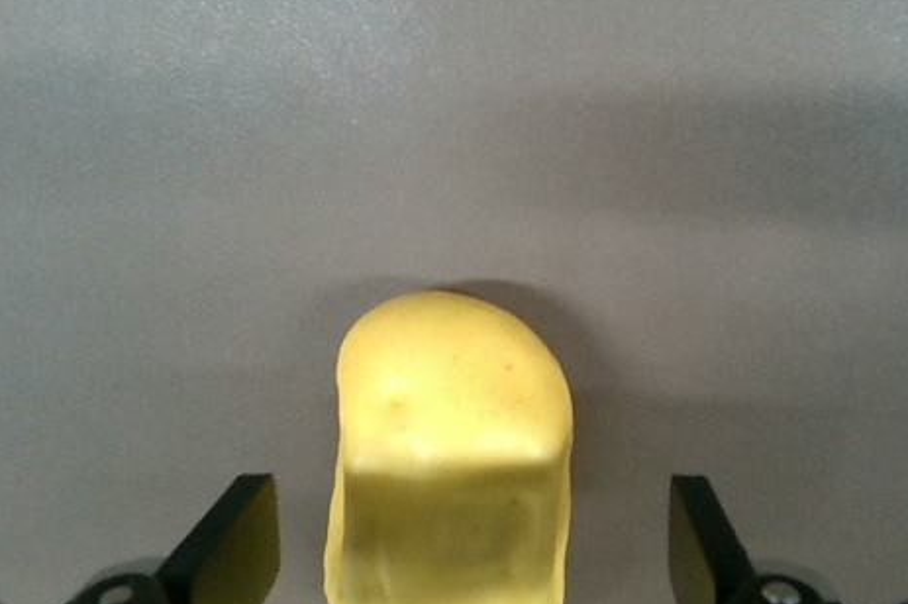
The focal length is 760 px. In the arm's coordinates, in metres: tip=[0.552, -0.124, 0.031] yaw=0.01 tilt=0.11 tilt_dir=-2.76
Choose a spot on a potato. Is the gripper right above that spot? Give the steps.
Potato: pixel (452, 497)
Going straight down, the gripper lands at: (474, 532)
Offset right in the image ≈ -0.002 m
Offset up in the image ≈ 0.015 m
Image right, in the arm's axes = (cos(yaw), sin(yaw)) = (cos(0.01), sin(0.01)) = (1.000, 0.010)
Image up, in the arm's axes = (-sin(yaw), cos(yaw)) = (-0.010, 1.000)
Move = offset right × image right + offset up × image up = -0.002 × (1.000, 0.010) + 0.015 × (-0.010, 1.000) = (-0.002, 0.015) m
Goal = tip + move = (0.552, -0.124) + (-0.002, 0.015) = (0.550, -0.109) m
Distance to move = √((-0.002)² + 0.015²) = 0.015 m
Lined up (within 0.02 m)? 0.015 < 0.02, so yes
